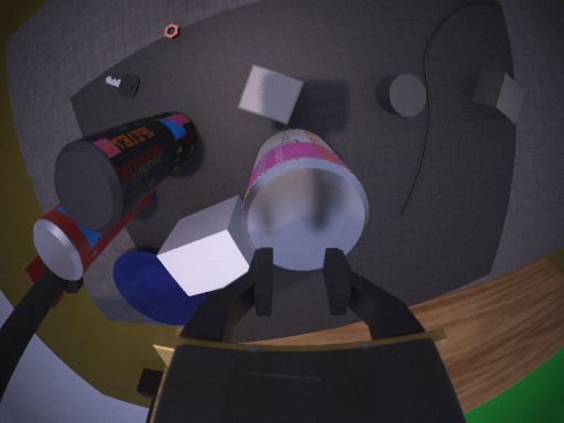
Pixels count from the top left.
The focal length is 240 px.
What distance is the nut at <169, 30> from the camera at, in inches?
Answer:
6.4
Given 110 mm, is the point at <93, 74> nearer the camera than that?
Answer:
Nope
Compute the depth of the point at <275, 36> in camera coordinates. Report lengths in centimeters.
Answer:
17.4
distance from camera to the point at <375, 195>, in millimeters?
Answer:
247
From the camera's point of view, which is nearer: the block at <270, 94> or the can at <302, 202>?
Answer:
can
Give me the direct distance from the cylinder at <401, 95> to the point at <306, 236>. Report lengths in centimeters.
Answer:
14.4
